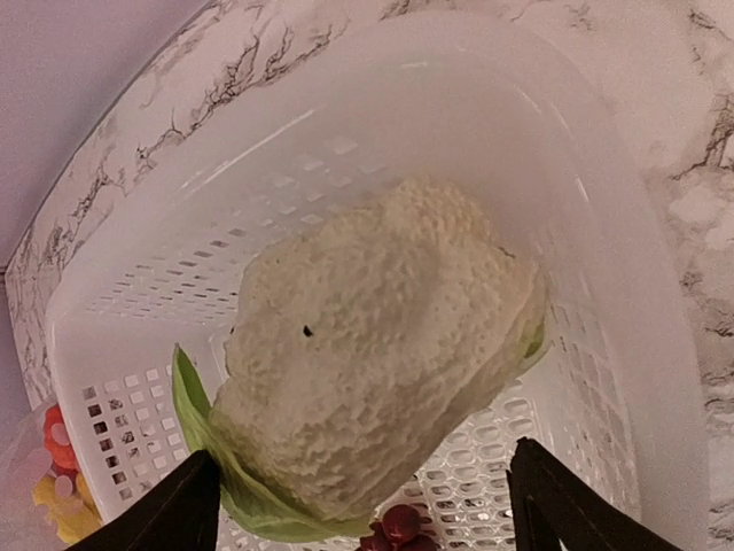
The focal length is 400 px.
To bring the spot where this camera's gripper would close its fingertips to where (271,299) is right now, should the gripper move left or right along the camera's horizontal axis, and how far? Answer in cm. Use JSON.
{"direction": "left", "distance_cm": 2.3}

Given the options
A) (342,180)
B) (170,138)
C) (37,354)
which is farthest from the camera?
(37,354)

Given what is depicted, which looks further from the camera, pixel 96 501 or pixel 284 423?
pixel 96 501

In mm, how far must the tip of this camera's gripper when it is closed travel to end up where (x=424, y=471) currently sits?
106

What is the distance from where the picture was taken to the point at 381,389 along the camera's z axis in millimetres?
83

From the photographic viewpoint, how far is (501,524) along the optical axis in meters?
0.162

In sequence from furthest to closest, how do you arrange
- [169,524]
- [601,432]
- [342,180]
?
[601,432] > [342,180] > [169,524]

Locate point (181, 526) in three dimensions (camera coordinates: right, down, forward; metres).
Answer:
(-0.039, 0.057, 0.070)

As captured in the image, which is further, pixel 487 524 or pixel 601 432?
pixel 487 524

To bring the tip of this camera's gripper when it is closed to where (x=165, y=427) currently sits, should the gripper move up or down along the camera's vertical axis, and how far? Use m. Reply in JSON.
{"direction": "down", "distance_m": 0.035}

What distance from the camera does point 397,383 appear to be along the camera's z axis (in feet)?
0.273

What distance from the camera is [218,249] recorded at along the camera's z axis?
140 millimetres

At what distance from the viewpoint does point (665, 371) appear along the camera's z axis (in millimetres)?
118

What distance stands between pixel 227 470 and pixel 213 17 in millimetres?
292

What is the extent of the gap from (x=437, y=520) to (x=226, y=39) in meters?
0.325

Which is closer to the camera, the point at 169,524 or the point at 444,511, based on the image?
the point at 169,524

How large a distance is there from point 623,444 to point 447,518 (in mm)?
98

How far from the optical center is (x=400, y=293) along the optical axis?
8.6 cm

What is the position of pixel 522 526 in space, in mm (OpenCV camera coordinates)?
(42, 65, 81)

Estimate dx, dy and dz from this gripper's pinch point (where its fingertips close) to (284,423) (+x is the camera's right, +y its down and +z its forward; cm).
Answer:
(-1.8, -1.8, -0.9)

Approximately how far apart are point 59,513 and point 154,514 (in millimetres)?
426

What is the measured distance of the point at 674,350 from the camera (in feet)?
0.379

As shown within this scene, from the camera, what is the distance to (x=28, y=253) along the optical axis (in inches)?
18.89

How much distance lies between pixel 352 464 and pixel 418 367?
0.027 metres

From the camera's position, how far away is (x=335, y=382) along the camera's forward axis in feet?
0.278

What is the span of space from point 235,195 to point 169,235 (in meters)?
0.033

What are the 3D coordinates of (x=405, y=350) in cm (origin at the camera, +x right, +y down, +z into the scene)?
(1.0, 1.7, 8.5)
